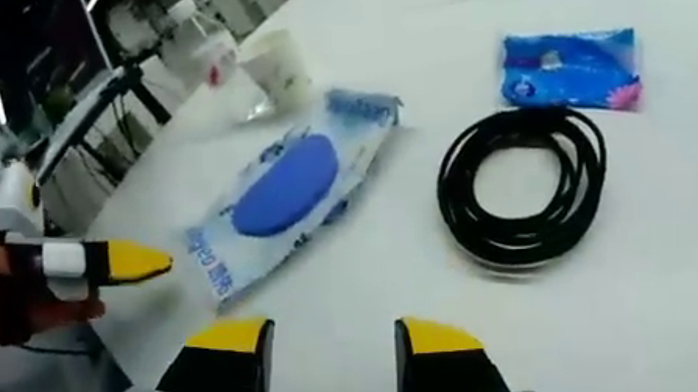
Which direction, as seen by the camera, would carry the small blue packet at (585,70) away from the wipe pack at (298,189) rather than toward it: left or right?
right

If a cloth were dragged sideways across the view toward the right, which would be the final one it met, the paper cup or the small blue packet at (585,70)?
the small blue packet

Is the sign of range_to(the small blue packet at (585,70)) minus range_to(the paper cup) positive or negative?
negative

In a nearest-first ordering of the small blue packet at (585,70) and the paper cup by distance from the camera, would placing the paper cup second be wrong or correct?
correct

